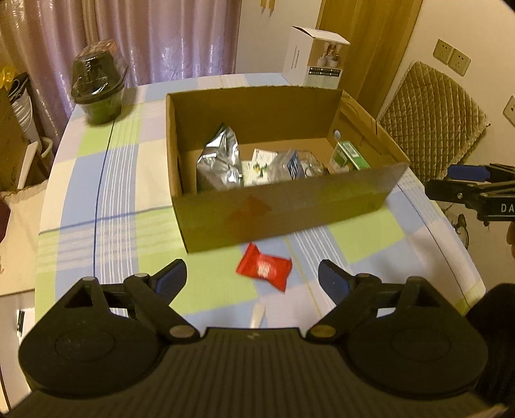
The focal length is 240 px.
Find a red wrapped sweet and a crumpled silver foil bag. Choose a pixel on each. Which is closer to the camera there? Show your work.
Red wrapped sweet: pixel (264, 270), depth ≈ 30.4 cm
Crumpled silver foil bag: pixel (219, 164), depth ≈ 34.2 cm
Compare the depths: 30.4 < 34.2
Closer to the camera: red wrapped sweet
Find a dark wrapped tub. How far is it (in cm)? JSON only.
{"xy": [98, 85], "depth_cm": 34.9}
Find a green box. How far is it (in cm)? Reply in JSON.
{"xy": [349, 156], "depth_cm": 38.9}
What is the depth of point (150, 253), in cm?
30.8
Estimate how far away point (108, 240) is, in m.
0.307
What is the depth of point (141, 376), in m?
0.041
